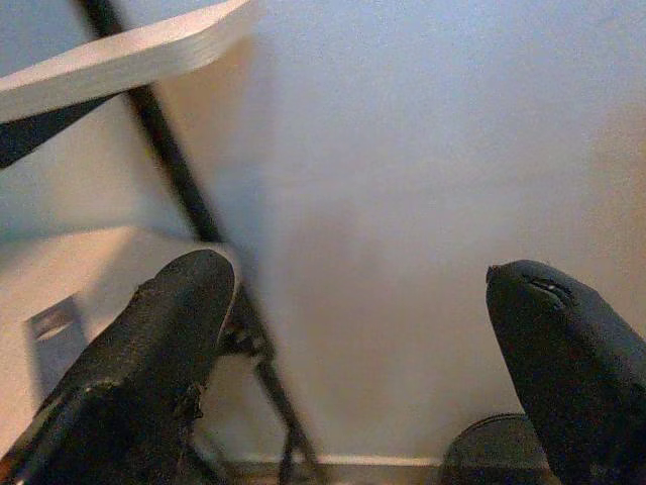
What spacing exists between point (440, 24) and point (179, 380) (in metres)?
0.324

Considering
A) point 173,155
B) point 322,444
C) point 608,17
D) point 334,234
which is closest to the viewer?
point 608,17

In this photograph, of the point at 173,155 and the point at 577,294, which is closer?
the point at 577,294

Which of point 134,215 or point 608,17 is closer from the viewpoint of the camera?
point 608,17

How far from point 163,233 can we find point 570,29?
0.410m

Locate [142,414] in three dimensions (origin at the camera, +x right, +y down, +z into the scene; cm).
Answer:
(-2.7, 2.5, 6.1)

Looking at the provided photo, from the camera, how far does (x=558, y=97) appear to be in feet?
1.083

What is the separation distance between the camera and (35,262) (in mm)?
410

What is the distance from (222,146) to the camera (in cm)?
38.8

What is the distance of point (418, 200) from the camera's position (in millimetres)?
410

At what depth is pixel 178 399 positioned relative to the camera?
6.9cm

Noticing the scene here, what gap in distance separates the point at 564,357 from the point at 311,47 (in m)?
0.317

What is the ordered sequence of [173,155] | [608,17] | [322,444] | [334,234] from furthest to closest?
[322,444]
[334,234]
[173,155]
[608,17]

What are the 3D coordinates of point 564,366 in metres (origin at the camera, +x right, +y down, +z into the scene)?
(0.041, 0.021, 0.070)

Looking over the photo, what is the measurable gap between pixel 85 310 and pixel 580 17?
0.441m

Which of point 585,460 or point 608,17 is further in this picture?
point 608,17

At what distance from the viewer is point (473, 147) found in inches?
14.42

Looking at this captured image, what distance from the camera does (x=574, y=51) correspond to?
30.8 centimetres

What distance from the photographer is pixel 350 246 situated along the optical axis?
1.507 feet

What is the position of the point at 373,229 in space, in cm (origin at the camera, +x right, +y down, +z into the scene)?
(5.0, -1.6, 44.1)

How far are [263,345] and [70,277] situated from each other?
238mm

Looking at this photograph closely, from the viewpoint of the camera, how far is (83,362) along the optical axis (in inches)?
2.41
